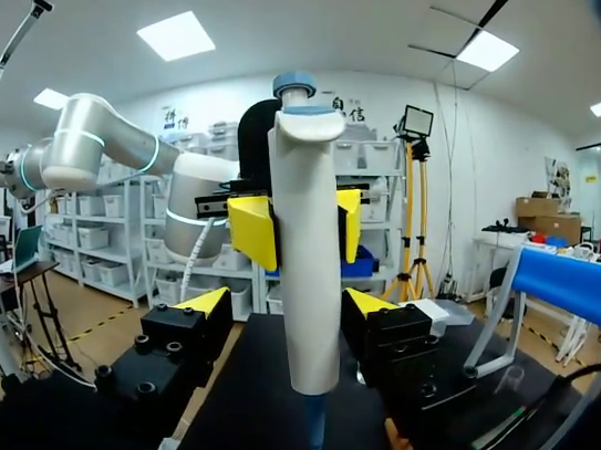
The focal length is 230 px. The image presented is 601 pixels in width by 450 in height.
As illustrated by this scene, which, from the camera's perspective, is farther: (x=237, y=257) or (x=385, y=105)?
(x=385, y=105)

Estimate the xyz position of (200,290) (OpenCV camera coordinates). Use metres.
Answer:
(-0.862, 0.586, 1.864)

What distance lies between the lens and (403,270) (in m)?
1.71

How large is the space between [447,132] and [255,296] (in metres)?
2.71

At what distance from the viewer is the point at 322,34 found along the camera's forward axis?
157.8cm

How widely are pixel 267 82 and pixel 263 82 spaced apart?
3.8 cm

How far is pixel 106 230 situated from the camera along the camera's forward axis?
2.27m

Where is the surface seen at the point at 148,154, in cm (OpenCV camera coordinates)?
(-36.5, -16.5, 45.8)

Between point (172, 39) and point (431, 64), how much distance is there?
104.48 inches

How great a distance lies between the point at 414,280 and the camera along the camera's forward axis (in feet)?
6.97

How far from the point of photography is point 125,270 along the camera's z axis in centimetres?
225.1

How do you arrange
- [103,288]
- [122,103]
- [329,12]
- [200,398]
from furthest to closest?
[122,103] → [103,288] → [329,12] → [200,398]

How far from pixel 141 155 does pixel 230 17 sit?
173.4 centimetres

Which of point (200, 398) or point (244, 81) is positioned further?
point (244, 81)

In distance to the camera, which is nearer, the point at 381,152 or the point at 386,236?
the point at 381,152

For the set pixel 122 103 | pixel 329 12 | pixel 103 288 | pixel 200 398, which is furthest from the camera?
pixel 122 103

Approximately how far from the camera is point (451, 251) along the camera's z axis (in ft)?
7.51

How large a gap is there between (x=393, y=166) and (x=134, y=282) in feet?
9.02

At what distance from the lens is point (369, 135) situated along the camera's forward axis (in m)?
2.23

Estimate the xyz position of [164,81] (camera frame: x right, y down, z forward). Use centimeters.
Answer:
(-165.4, -173.4, 209.0)

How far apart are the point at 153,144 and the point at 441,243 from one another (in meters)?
2.69

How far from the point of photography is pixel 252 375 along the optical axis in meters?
0.40

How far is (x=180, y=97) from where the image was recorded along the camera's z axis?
7.484ft
